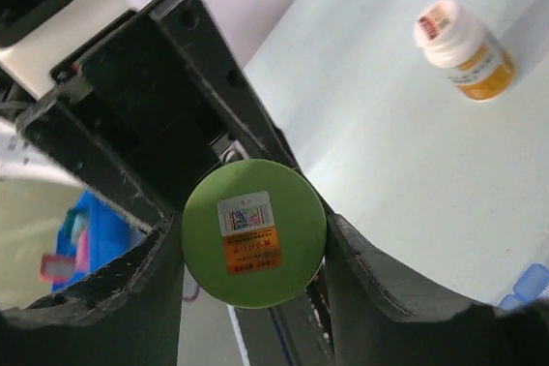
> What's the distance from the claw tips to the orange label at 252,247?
Around 1.7 inches to the orange label at 252,247.
